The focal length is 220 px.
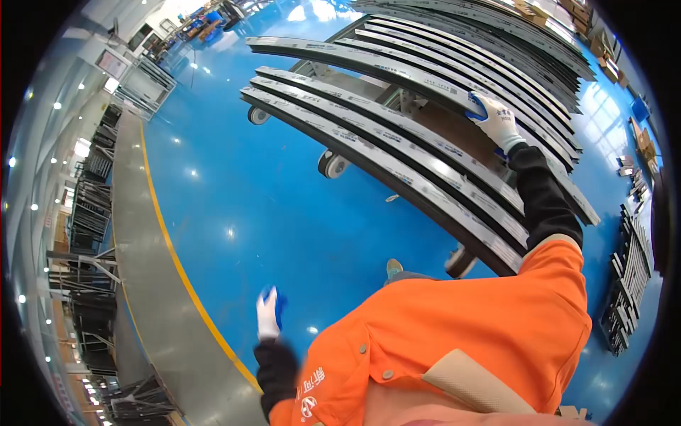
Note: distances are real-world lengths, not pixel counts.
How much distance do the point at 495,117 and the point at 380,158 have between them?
30.5 centimetres

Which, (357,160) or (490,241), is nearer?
(490,241)

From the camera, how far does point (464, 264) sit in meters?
0.479

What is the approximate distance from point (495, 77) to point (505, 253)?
0.596 metres

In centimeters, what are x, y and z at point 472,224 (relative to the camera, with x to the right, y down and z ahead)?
(31.3, 0.7, 43.5)

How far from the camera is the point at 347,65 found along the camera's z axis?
1.425 ft

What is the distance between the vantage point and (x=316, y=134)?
627mm

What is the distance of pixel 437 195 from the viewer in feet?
1.550

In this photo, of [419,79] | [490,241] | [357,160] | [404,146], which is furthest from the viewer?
[357,160]

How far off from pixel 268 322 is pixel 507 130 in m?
0.674

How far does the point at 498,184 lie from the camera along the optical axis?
1.401 feet

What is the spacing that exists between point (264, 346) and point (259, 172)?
169.7 cm

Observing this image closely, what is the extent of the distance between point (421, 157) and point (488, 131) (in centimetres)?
19.1

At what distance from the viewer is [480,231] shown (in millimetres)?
425

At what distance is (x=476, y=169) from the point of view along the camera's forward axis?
1.472 feet

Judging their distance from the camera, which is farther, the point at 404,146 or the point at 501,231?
the point at 404,146

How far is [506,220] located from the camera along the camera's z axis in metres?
0.401

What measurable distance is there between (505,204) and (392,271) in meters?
0.922

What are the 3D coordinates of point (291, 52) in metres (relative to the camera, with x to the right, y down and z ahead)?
(-0.130, -0.479, 0.464)

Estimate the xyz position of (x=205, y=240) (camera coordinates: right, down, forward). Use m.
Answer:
(-1.417, 0.197, 2.012)

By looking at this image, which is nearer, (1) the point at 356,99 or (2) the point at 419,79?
(2) the point at 419,79

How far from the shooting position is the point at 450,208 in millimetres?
457

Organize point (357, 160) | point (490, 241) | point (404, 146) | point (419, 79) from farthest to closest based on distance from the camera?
point (357, 160), point (404, 146), point (490, 241), point (419, 79)
